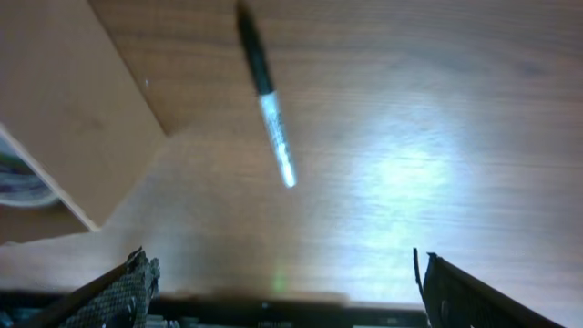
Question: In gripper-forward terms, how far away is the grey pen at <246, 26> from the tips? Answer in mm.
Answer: approx. 137 mm

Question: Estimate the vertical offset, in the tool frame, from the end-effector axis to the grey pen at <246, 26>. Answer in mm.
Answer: 72 mm up

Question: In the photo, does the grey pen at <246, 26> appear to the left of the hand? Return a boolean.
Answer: true

